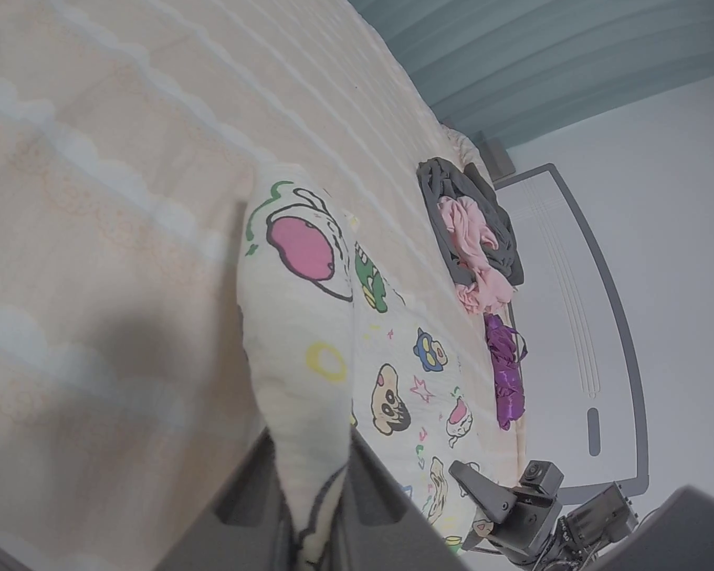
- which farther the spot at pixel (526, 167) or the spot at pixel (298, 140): The spot at pixel (526, 167).
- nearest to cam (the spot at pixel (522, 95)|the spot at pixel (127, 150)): The spot at pixel (127, 150).
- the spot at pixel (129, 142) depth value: 91 millimetres.
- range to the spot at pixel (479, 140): 1544 millimetres.
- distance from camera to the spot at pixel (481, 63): 1100 millimetres.
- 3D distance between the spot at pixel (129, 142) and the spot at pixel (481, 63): 1638 millimetres.
